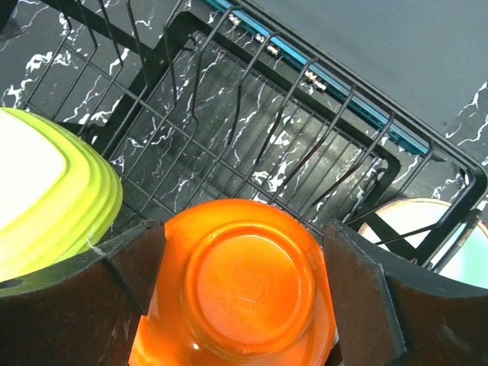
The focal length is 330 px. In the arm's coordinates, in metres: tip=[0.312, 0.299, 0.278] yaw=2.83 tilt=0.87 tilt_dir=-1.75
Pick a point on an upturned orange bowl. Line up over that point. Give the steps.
Upturned orange bowl: pixel (240, 290)
Where the gripper would land: (241, 225)
Offset right in the image ≈ 0.003 m
Offset up in the image ≈ -0.024 m
Image right, in the arm's axes = (cos(yaw), sin(yaw)) = (cos(2.83), sin(2.83)) = (-0.952, 0.307)
Image up, in the arm's axes = (-sin(yaw), cos(yaw)) = (-0.307, -0.952)
Move = offset right × image right + offset up × image up = 0.003 × (-0.952, 0.307) + (-0.024) × (-0.307, -0.952) = (0.005, 0.024) m
Goal = tip + move = (0.312, 0.299) + (0.005, 0.024) = (0.317, 0.323) m
Distance to move = √(0.005² + 0.024²) = 0.025 m
Lined up already (within 0.02 m)? 0.025 ≥ 0.02, so no
